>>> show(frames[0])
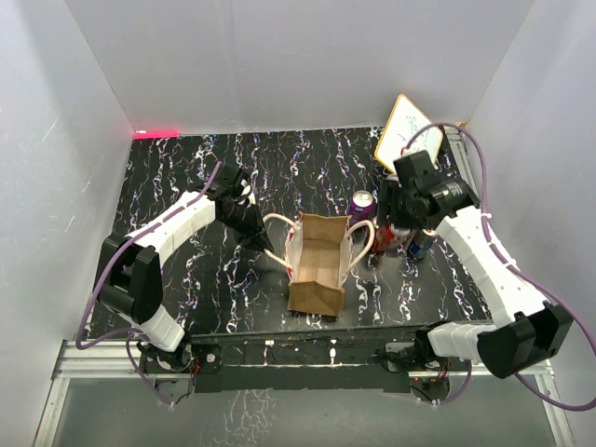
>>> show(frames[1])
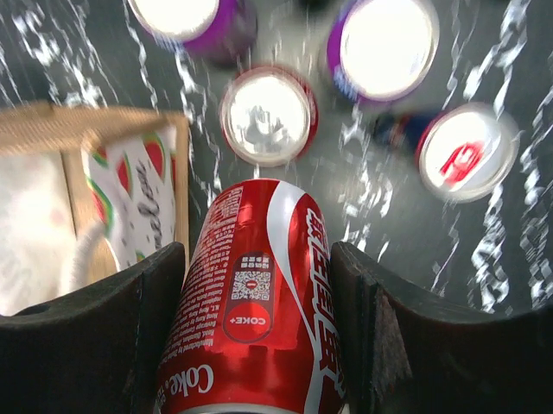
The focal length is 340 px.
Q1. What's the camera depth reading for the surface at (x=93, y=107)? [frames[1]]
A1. Depth: 32.5 cm.

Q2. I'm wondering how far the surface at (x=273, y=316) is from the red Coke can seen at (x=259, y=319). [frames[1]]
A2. My estimate is 0.4 cm.

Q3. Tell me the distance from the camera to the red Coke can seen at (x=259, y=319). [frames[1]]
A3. It's roughly 9.3 cm from the lens.

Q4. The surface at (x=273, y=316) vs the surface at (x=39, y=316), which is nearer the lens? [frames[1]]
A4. The surface at (x=39, y=316).

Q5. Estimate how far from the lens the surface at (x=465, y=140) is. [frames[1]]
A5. Roughly 18.6 cm.

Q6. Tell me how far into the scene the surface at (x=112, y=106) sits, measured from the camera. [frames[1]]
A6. It's about 32.4 cm away.

